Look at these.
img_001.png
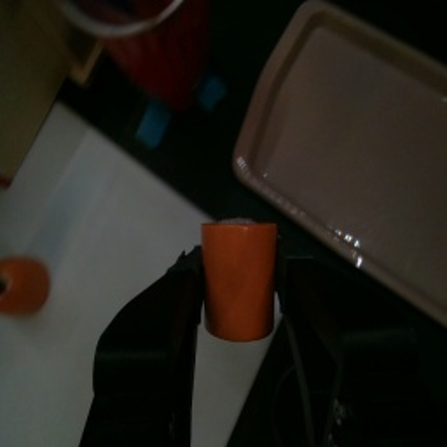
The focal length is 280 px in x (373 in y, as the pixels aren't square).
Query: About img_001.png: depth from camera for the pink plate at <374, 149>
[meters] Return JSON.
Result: {"result_m": 0.248}
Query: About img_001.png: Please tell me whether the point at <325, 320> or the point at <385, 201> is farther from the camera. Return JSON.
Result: {"result": "point at <385, 201>"}
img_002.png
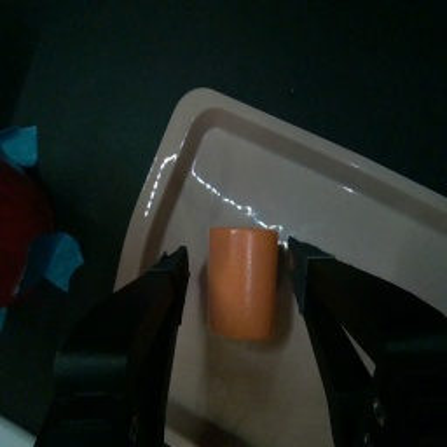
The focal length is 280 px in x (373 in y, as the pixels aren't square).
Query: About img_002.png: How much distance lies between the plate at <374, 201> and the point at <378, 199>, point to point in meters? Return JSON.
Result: {"result_m": 0.002}
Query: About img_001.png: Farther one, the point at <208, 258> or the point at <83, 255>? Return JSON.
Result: {"result": "point at <83, 255>"}
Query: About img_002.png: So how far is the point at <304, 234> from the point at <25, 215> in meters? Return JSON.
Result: {"result_m": 0.166}
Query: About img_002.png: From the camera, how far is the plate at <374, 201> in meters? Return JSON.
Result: {"result_m": 0.170}
